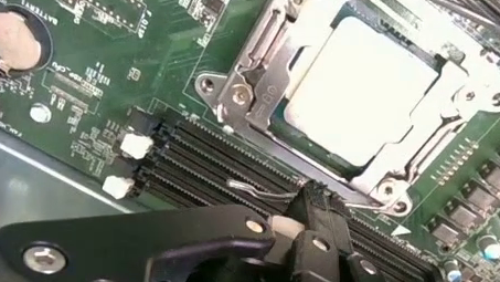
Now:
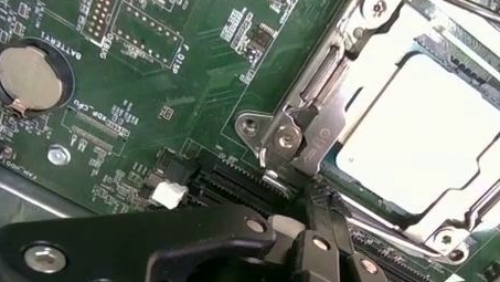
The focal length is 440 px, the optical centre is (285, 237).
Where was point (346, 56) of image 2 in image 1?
[287, 20]
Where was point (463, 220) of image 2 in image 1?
[403, 173]
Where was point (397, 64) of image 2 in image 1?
[332, 26]
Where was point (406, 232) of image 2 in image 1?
[352, 184]
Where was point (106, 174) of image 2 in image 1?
[83, 131]
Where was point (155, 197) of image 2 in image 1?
[123, 147]
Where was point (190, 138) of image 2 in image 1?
[156, 98]
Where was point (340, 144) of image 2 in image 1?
[287, 100]
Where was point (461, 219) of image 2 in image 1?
[402, 172]
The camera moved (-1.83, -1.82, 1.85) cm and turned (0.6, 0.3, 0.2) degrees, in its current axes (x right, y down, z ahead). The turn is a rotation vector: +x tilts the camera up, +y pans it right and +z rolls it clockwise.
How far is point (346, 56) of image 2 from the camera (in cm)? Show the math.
Same point in image 1: (287, 20)
Lens distortion: small
Corrected for the turn = (287, 20) rotated by (-0.6, -0.3, -0.2) degrees = (284, 26)
Parallax in x = 284 - 346 = -62 px
Pixels from centre = 284 - 285 = -1 px
Depth = (focal length * move right - pixels from centre * move ahead) / parallax = (440 * (-1.83) - (-1) * 1.85) / (-62) = (-805.2 - (-1.85)) / (-62) = -803.35 / (-62) = 13.0 cm
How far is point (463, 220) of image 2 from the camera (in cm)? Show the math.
Same point in image 1: (403, 173)
Lens distortion: small
Corrected for the turn = (403, 173) rotated by (-0.6, -0.3, -0.2) degrees = (400, 177)
Parallax in x = 400 - 463 = -63 px
Pixels from centre = 400 - 285 = 115 px
Depth = (focal length * move right - pixels from centre * move ahead) / parallax = (440 * (-1.83) - 115 * 1.85) / (-63) = (-805.2 - 212.75) / (-63) = -1017.95 / (-63) = 16.2 cm
